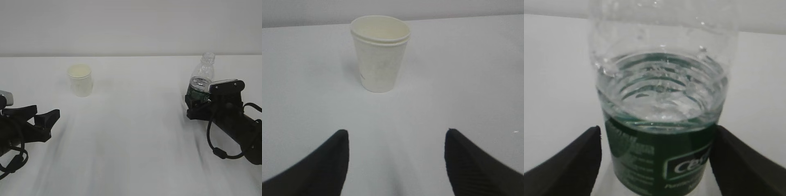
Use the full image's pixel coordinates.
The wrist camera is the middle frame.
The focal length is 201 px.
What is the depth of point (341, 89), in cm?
29.0
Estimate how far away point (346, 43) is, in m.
0.391
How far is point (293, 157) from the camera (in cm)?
20.6
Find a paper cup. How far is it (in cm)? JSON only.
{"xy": [380, 53], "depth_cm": 24.3}
